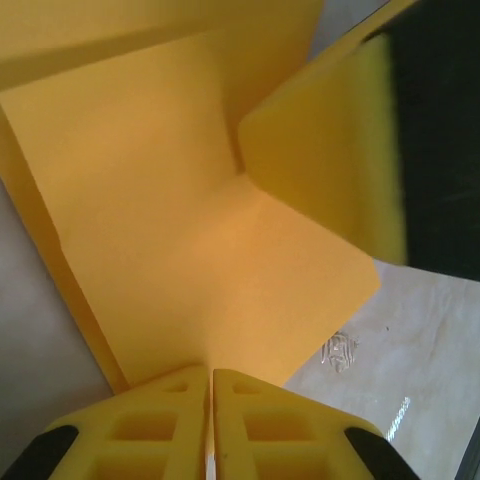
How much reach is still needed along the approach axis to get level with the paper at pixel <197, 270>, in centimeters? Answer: 1.1
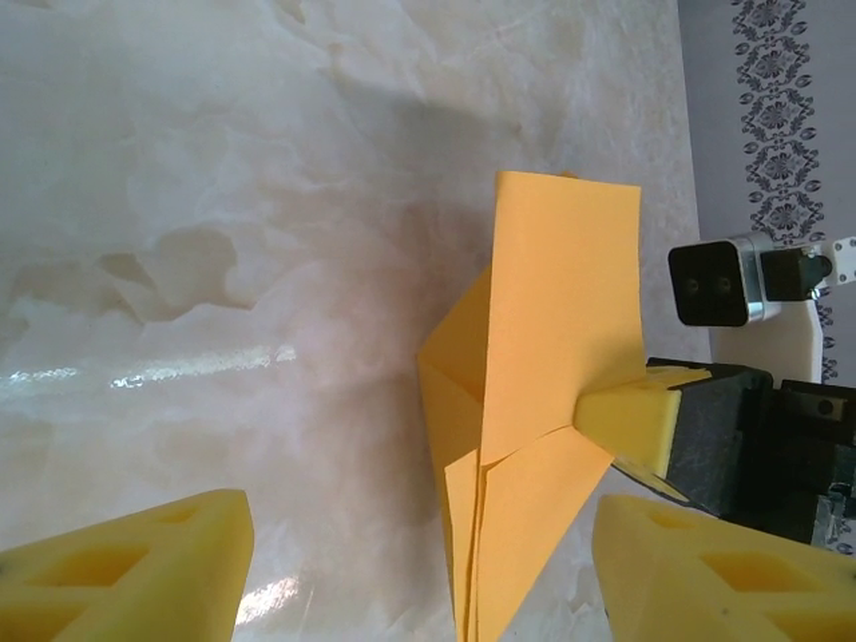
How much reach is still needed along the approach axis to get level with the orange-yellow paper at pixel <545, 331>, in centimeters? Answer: 10.0
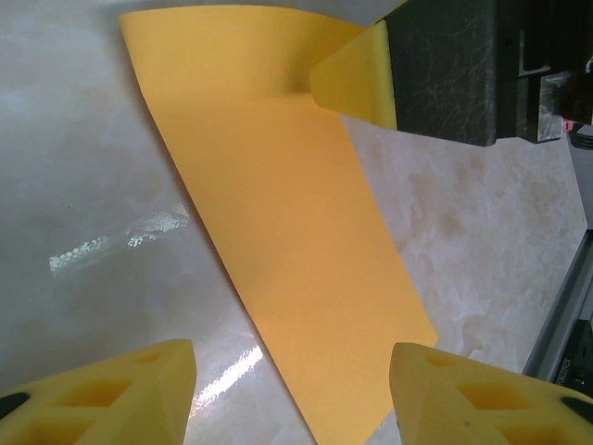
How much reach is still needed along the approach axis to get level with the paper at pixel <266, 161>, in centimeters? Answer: 7.7
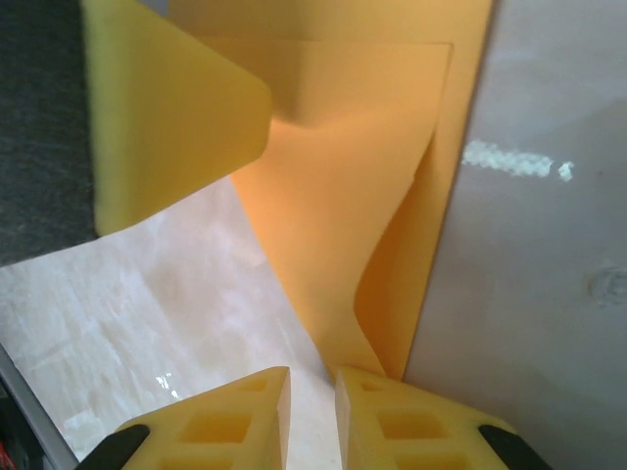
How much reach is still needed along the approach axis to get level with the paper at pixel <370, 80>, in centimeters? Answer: 1.3
